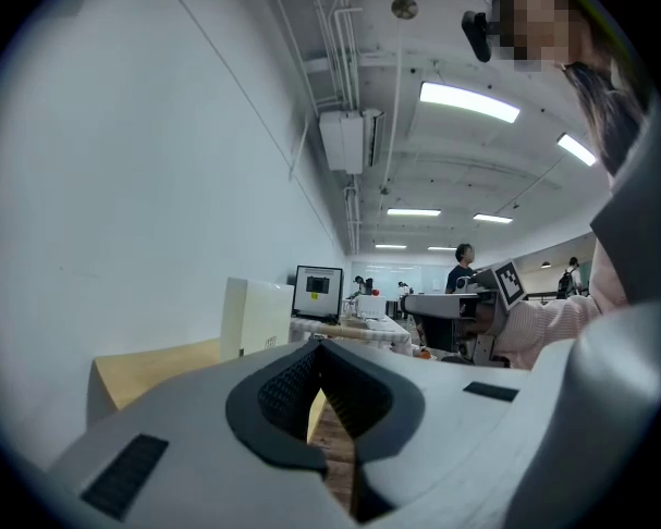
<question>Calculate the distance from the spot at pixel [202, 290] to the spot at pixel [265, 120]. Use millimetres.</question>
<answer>It comes to 1091 millimetres.</answer>
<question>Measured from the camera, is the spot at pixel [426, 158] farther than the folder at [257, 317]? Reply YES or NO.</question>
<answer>YES.</answer>
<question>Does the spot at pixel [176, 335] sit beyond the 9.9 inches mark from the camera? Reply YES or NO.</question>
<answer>YES.</answer>
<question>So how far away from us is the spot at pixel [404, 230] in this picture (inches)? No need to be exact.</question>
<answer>169 inches, roughly.</answer>
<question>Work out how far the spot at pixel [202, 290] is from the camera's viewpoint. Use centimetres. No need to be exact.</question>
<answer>Maybe 62 centimetres.</answer>
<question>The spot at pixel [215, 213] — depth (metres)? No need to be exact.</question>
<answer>Maybe 0.64 metres.</answer>
